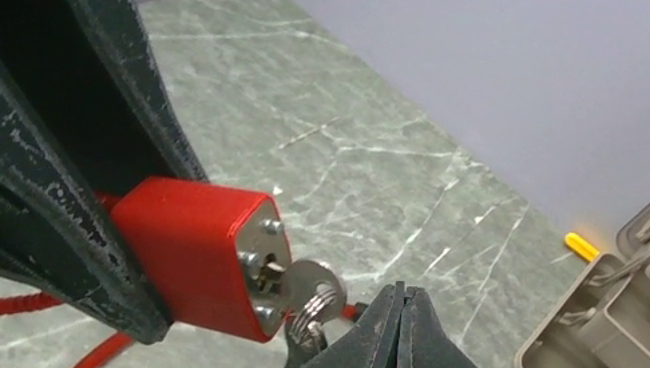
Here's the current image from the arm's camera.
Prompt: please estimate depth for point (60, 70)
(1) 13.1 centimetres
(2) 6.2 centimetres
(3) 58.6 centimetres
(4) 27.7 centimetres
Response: 1

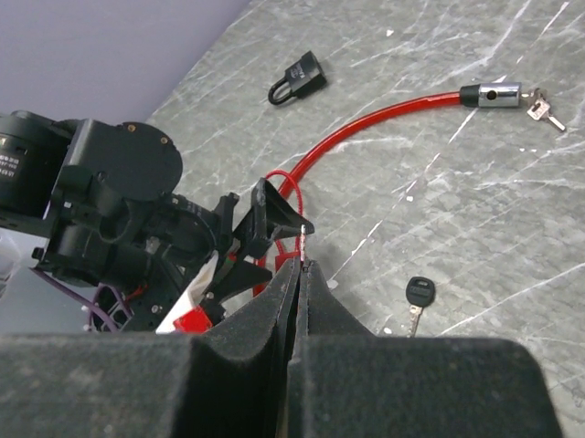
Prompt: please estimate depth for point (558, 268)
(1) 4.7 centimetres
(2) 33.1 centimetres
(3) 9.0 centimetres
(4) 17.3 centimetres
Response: 2

